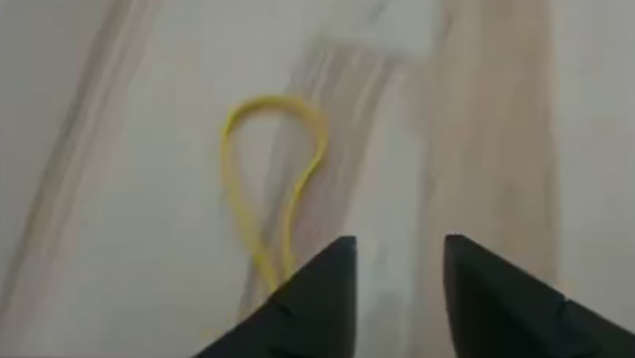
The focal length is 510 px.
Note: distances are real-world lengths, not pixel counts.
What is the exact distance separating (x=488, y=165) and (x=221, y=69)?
8.9cm

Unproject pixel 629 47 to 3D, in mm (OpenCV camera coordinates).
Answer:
(119, -50, 183)

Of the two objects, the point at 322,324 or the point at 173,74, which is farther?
the point at 173,74

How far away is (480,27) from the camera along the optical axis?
0.583 feet

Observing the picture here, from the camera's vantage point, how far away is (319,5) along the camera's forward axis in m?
0.17

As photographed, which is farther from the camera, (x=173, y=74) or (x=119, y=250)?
(x=173, y=74)

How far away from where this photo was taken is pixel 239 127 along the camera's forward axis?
0.500 ft

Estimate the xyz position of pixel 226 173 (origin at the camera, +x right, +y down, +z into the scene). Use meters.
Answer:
(-0.026, -0.002, 0.147)

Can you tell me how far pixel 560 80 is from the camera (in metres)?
0.17

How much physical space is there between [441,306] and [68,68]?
0.418 ft

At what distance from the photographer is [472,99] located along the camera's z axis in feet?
0.55

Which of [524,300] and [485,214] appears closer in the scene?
[524,300]

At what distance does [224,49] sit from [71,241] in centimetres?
7.1

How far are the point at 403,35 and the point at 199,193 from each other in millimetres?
87

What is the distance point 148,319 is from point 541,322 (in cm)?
9.7

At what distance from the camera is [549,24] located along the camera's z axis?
0.599 feet

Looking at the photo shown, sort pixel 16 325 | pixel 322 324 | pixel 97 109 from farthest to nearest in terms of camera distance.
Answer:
pixel 97 109
pixel 16 325
pixel 322 324

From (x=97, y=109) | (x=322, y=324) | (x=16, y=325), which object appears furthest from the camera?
(x=97, y=109)

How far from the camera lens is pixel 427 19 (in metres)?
0.18

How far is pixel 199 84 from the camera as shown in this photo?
15.6cm

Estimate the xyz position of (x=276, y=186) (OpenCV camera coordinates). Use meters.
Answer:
(-0.011, 0.002, 0.147)

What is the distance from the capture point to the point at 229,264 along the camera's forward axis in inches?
5.41

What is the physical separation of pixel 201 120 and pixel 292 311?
0.09m
